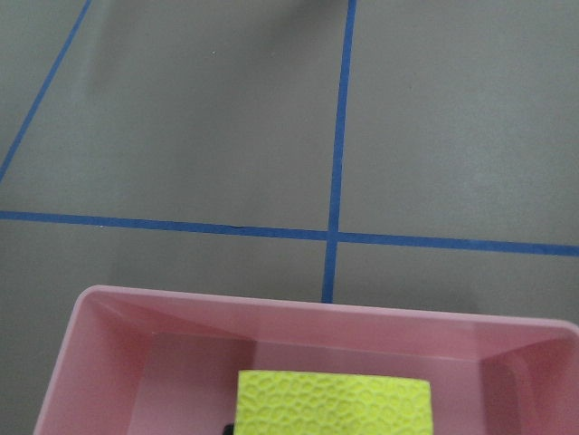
The distance between the lens and the point at (x=142, y=140) is 0.502 metres.
In this image, the depth of the point at (x=545, y=62) is roughly 0.482 metres.
Seen from the camera, the point at (x=485, y=382) lies at a depth of 0.336 metres.
